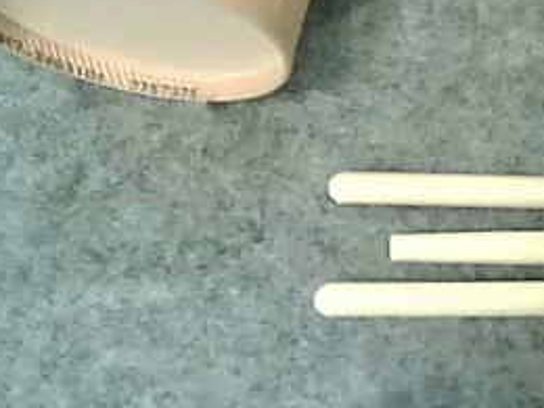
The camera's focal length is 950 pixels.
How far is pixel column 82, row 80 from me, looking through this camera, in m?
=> Somewhere near 0.183 meters.
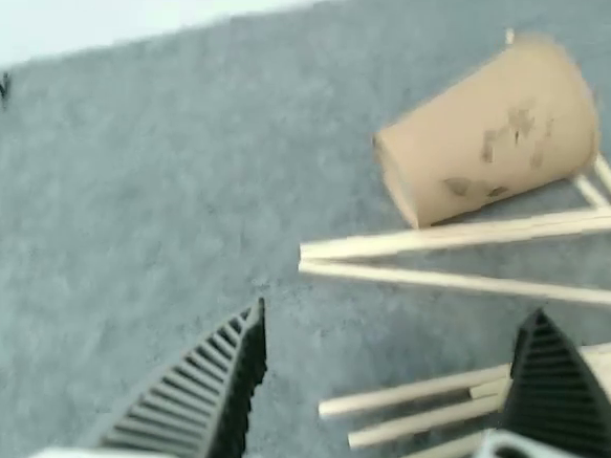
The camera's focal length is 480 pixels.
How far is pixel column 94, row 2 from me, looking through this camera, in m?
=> Somewhere near 0.388 meters.
